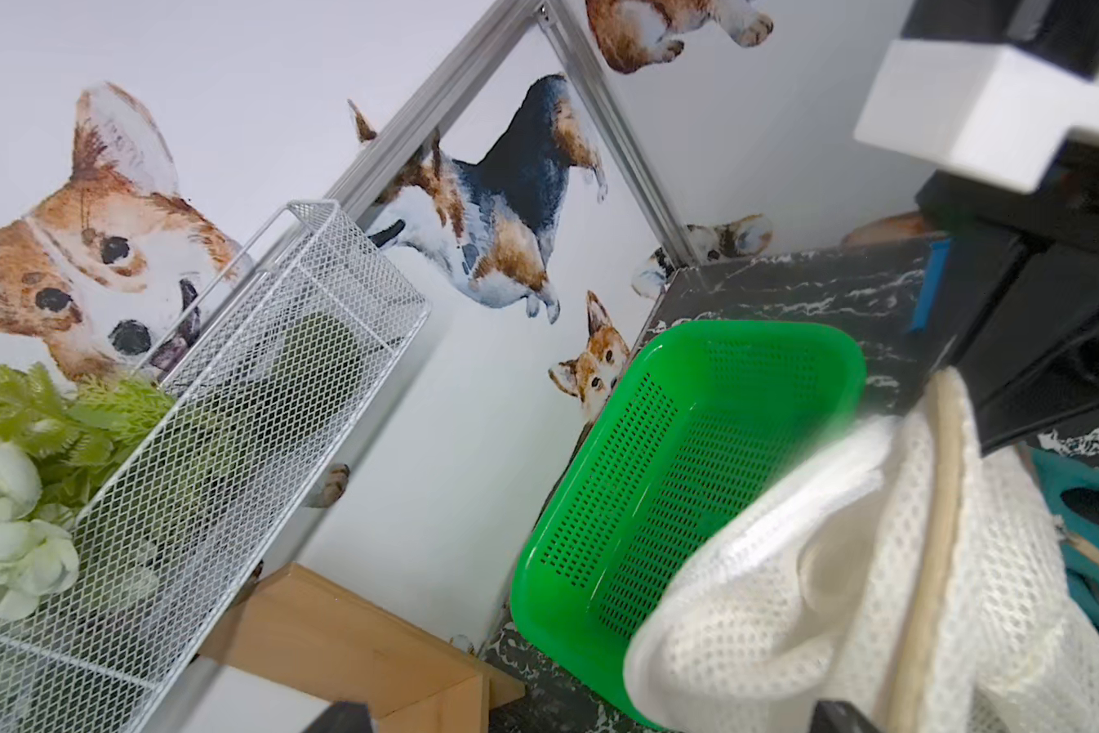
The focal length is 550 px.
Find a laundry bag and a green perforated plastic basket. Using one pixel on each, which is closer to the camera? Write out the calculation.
Laundry bag: pixel (879, 590), depth ≈ 15.0 cm
Green perforated plastic basket: pixel (732, 396), depth ≈ 66.3 cm
Comparison: 15.0 < 66.3
Closer to the camera: laundry bag
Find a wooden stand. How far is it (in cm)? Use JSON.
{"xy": [302, 634], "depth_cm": 47.3}
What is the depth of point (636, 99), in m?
0.749
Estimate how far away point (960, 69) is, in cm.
12.8
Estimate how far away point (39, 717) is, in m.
0.309
